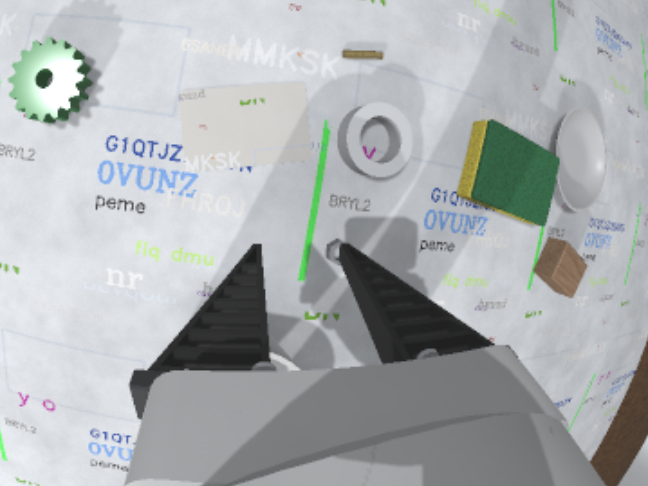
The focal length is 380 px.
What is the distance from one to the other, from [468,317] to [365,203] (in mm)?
155

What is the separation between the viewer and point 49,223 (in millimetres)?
210

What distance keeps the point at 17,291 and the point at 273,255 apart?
195 millimetres

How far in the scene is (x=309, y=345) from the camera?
0.288 metres

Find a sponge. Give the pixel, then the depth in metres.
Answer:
(508, 174), 0.283 metres

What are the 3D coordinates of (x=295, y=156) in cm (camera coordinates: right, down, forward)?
(-1.9, -5.8, 25.1)

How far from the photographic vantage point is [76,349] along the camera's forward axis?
235 millimetres

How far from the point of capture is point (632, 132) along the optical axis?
383mm

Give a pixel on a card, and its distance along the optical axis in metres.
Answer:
(244, 125), 0.236 metres

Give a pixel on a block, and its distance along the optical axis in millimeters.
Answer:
(560, 266), 324 millimeters

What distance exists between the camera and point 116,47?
19.8 centimetres

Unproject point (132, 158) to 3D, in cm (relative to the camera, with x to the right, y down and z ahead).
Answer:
(-12.4, -5.3, 21.9)

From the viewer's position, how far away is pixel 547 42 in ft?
1.006

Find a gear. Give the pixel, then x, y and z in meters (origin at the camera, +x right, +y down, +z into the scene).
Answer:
[38,78], at (-0.178, -0.100, 0.173)

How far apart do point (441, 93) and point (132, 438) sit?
378 mm

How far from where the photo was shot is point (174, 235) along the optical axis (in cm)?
23.9

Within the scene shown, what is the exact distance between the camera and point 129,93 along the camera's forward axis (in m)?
0.208

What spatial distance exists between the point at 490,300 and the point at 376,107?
0.213 meters

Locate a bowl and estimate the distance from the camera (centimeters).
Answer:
(580, 159), 34.2 centimeters
